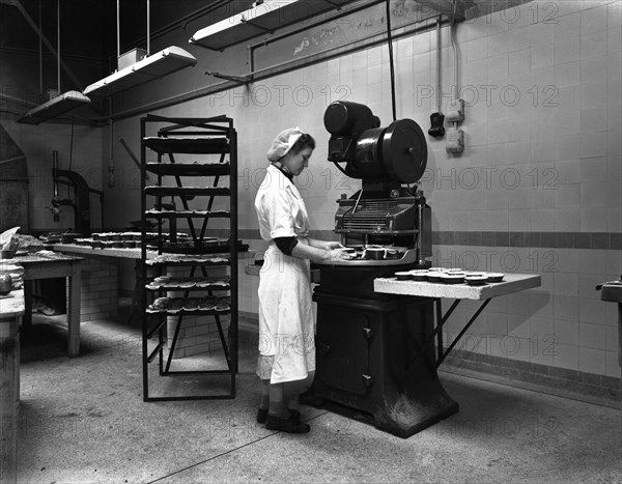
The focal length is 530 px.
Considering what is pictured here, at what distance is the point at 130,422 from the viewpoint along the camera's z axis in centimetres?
320

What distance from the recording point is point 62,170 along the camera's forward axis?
750 centimetres

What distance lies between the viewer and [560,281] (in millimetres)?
3637

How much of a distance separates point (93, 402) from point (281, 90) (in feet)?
11.5

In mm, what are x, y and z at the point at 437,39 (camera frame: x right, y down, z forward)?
(997, -1587, 4137)

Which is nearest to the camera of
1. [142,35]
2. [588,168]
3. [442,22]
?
[588,168]

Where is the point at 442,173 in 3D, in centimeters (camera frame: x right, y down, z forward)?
(104, -54, 419)

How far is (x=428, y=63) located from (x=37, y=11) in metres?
6.29

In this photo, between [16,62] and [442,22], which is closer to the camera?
[442,22]

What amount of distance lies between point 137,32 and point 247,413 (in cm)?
634

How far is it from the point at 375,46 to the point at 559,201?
2076 mm

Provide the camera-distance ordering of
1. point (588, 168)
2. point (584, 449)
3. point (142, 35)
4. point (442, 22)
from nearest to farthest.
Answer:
point (584, 449) → point (588, 168) → point (442, 22) → point (142, 35)

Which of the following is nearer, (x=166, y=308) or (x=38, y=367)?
(x=166, y=308)

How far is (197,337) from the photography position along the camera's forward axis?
15.4 ft

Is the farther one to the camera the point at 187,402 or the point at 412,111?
the point at 412,111

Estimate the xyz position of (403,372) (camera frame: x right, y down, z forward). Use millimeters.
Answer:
(549, 773, 3119)

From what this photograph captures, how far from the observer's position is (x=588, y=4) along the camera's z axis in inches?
135

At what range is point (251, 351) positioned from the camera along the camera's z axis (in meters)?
4.88

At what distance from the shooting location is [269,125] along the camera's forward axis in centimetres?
570

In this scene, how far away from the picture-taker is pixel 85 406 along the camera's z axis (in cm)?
348

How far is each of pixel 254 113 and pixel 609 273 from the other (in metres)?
3.89

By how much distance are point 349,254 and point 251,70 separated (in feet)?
11.7

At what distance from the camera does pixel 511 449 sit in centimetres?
281
